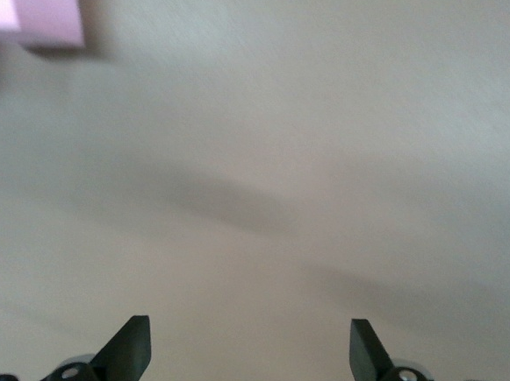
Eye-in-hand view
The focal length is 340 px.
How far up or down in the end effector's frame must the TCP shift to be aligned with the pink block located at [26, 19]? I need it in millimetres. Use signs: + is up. 178
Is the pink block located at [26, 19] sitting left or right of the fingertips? left
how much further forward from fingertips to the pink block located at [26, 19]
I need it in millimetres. 69
